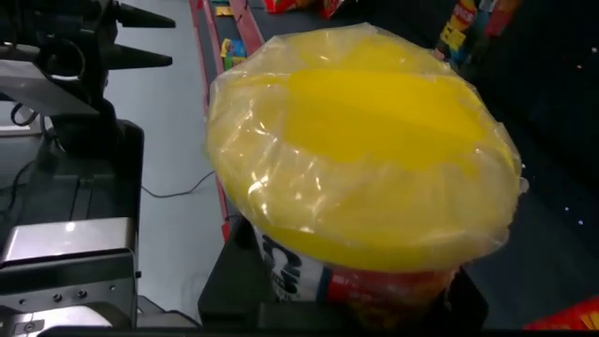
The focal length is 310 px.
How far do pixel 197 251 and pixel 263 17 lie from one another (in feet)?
2.83

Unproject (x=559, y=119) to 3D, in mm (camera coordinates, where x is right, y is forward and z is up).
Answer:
(335, 388, 64)

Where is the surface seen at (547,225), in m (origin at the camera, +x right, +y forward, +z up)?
(0.311, 0.377, -0.069)

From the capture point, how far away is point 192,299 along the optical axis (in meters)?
1.04

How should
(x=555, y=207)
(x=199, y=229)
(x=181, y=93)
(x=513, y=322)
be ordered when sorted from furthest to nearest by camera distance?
1. (x=181, y=93)
2. (x=199, y=229)
3. (x=555, y=207)
4. (x=513, y=322)

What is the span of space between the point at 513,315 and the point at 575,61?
30.9 centimetres

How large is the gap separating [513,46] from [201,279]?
3.521 feet

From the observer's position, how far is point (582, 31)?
1.171ft

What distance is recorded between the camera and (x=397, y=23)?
0.64 meters

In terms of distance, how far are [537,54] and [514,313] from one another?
0.33m

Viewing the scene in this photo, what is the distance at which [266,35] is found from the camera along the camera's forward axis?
0.56 m

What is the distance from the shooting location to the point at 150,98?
1.62 metres

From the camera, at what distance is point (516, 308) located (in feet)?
0.96

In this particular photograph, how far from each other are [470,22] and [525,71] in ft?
0.40

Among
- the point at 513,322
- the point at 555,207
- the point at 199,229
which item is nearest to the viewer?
the point at 513,322

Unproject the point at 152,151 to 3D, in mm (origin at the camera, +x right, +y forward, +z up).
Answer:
(-664, 1405, 82)

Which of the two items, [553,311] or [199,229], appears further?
[199,229]

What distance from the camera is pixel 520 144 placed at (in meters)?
0.43

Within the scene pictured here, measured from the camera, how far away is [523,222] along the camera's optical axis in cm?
37.2

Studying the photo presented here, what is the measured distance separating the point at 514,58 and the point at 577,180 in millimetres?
184

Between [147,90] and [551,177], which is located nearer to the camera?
[551,177]

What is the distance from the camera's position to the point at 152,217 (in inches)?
47.82

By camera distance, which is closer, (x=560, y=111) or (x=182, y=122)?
(x=560, y=111)
